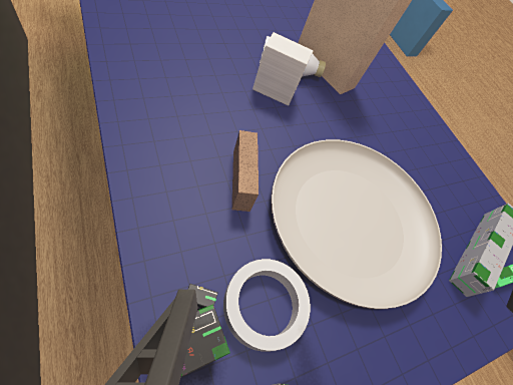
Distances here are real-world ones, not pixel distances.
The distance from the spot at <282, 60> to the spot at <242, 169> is 22.1 centimetres.
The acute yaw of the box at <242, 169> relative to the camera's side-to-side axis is 89°.
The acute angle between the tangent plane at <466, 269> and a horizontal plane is 90°.
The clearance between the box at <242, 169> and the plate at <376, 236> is 2.5 centimetres.
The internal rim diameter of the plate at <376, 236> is 27.2 centimetres.
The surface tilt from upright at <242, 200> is 0°.
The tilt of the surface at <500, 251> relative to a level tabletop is 0°.
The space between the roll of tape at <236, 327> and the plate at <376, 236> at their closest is 0.7 centimetres.
